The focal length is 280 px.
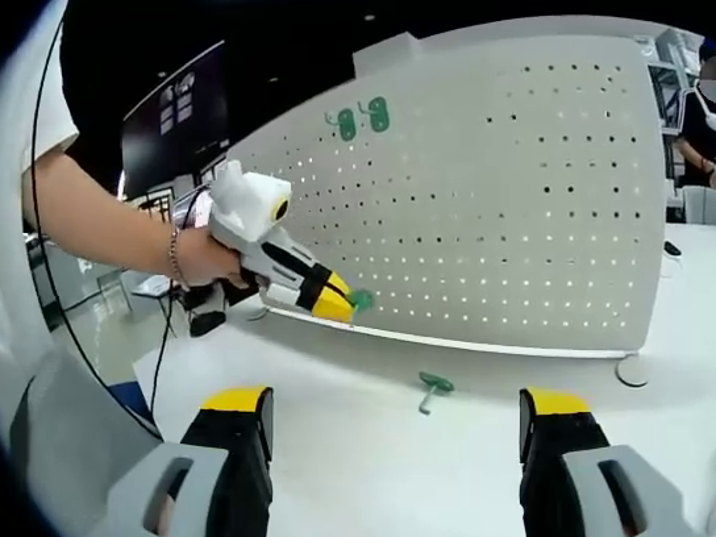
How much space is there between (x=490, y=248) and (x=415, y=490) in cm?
25.8

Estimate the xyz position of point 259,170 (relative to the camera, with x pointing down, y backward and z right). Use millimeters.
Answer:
(-179, -473, -186)

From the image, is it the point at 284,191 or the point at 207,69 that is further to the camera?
the point at 207,69

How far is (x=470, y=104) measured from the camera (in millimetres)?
237

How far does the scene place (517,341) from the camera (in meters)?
0.299

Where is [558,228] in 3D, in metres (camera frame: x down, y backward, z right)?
(-0.041, -0.229, 0.204)

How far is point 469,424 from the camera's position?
0.228m

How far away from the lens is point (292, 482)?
0.201 metres

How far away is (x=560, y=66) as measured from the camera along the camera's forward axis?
0.162 m

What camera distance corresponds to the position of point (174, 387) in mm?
371

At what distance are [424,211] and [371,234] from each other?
8.6 cm

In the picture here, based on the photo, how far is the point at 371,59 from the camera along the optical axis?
2455 mm

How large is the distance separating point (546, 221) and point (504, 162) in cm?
7.6

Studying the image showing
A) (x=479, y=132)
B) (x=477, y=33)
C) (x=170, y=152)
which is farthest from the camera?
(x=477, y=33)

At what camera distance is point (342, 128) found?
1.114 feet

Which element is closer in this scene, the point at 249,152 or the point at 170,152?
the point at 249,152

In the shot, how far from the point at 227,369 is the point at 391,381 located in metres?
0.281

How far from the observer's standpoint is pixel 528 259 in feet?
0.857

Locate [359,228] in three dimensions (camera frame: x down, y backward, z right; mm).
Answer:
(-55, -382, 2)

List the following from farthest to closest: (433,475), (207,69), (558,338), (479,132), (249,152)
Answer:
1. (207,69)
2. (249,152)
3. (558,338)
4. (479,132)
5. (433,475)

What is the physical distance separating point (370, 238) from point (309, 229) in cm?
11.8

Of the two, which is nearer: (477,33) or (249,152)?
(249,152)

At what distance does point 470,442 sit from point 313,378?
0.732 feet
